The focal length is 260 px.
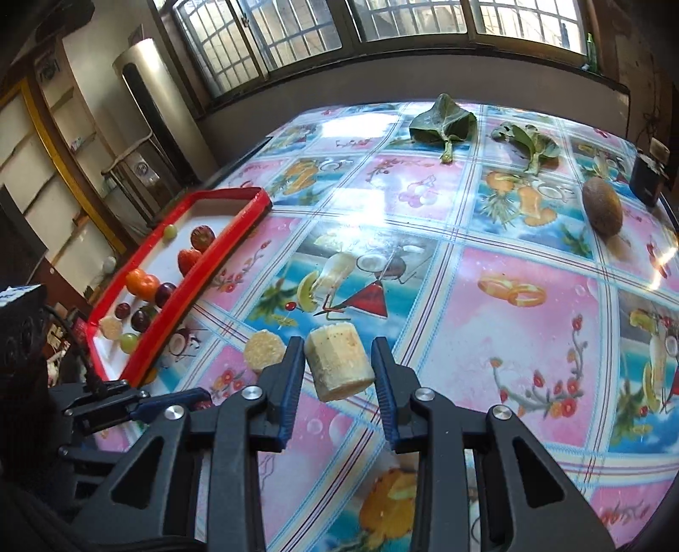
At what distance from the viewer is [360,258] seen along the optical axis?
0.690 ft

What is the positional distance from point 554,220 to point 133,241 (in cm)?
225.4

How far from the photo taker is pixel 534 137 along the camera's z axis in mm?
246

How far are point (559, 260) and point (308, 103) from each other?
146.2 cm

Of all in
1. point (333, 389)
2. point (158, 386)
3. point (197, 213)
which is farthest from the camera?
point (197, 213)

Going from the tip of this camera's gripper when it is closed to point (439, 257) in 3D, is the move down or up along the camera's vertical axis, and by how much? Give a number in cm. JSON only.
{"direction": "up", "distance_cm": 5.3}

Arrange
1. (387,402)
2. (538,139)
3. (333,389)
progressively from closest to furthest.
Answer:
(387,402), (333,389), (538,139)

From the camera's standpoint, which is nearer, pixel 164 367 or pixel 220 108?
pixel 164 367

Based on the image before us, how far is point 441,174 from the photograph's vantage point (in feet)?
0.839

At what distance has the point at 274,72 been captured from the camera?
1.223 m

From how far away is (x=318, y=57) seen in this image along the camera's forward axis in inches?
41.39

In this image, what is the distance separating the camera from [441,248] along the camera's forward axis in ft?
0.632

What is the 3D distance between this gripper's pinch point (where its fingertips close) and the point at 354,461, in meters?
0.064

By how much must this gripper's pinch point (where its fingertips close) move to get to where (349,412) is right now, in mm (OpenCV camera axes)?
(6, 40, 8)

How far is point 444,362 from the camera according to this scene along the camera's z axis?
0.457 ft

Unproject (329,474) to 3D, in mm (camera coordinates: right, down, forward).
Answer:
(-4, 108, 115)

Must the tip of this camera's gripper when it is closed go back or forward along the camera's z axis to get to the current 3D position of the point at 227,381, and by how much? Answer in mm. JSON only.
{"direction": "forward", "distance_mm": 43}

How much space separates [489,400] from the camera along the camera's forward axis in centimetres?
11.6

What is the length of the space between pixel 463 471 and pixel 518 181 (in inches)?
11.18

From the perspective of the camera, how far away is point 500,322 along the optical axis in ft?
0.462

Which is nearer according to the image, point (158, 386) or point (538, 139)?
point (158, 386)

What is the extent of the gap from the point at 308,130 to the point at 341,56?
99.7 centimetres

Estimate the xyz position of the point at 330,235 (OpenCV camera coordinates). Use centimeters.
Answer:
(-0.6, -4.1, 23.9)

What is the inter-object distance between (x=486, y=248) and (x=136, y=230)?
214.3 centimetres

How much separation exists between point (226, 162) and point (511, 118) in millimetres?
2058

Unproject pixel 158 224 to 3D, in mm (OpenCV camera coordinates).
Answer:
(-1053, -327, 1256)

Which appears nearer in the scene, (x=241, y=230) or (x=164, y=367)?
(x=164, y=367)
